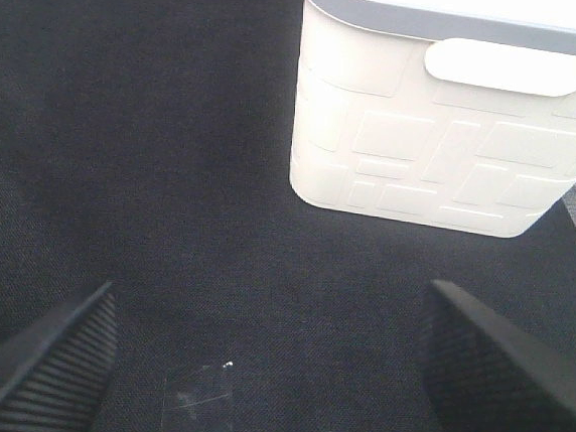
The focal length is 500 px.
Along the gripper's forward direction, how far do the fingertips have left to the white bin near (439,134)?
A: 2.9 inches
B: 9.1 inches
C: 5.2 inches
B
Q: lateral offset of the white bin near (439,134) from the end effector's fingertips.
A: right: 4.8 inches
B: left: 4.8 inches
A
